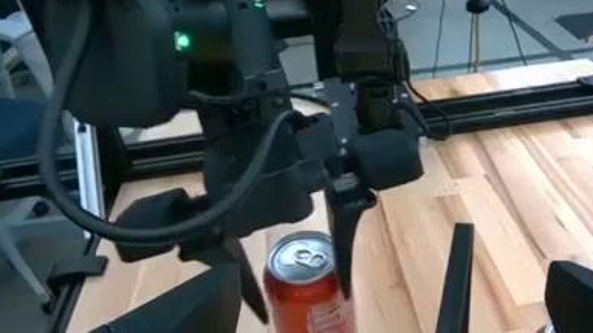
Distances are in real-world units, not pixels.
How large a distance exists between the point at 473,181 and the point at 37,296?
1.541m

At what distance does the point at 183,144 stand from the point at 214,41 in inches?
19.73

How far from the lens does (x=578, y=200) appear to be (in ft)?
1.771

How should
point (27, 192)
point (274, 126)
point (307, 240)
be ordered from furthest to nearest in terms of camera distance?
point (27, 192) > point (307, 240) > point (274, 126)

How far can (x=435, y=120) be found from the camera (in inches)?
27.73

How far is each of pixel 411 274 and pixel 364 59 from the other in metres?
0.236

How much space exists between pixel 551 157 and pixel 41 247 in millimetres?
1744

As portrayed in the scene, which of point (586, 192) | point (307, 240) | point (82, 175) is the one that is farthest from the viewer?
point (82, 175)

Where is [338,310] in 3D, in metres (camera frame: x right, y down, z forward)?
(0.031, 0.104, 0.358)

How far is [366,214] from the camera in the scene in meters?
0.575

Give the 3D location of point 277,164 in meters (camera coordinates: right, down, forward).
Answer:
(-0.008, -0.001, 0.247)

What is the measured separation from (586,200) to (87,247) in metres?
0.574

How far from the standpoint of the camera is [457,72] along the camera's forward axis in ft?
8.565

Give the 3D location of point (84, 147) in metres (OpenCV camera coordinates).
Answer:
(-0.256, -0.022, 0.645)

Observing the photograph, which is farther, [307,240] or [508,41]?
[508,41]

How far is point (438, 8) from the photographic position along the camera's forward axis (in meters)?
3.487

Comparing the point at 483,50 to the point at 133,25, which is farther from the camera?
the point at 483,50

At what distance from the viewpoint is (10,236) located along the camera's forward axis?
5.752 ft

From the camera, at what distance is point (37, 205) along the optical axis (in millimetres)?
1916

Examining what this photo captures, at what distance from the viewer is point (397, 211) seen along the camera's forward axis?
0.572 meters

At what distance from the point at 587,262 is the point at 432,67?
94.30 inches

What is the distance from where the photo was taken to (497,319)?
0.426m

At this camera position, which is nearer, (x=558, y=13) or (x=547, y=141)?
(x=547, y=141)
